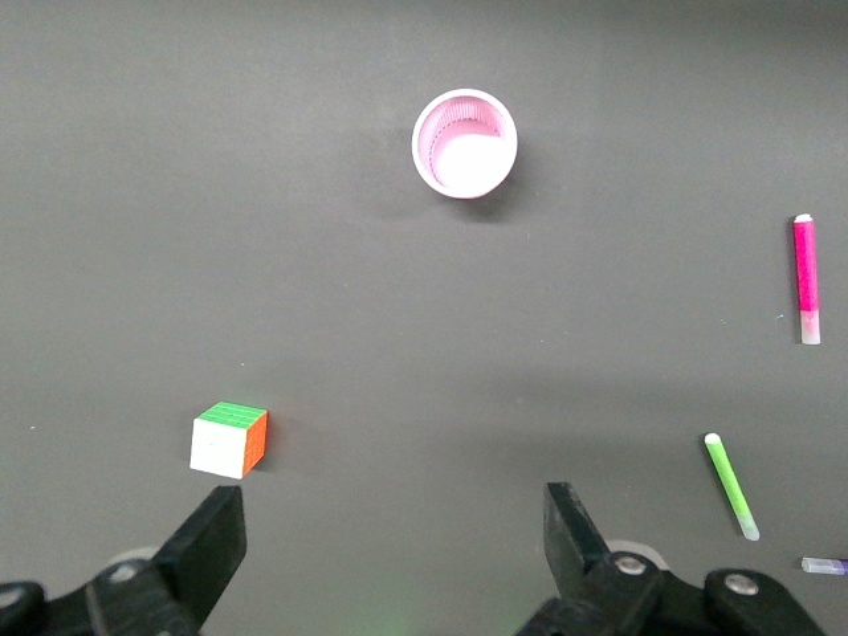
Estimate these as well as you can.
Which way would a fan aimed from the colourful cube @ column 231, row 440 at the light pink cup push the air, right or left as seen by the camera?
=> Right
To place a cup beside the colourful cube @ column 231, row 440 on the side away from the light pink cup, should it go left or right of the colourful cube @ column 231, row 440 in the image?
=> Left
